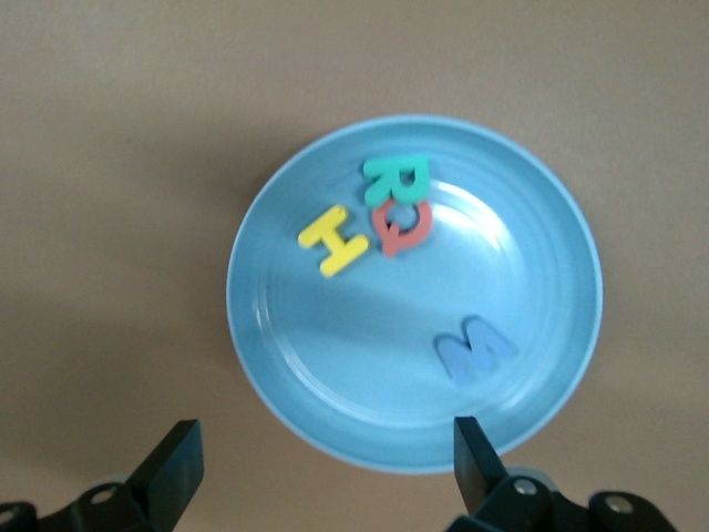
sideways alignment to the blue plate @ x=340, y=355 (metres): right by 0.002
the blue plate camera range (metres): 0.250
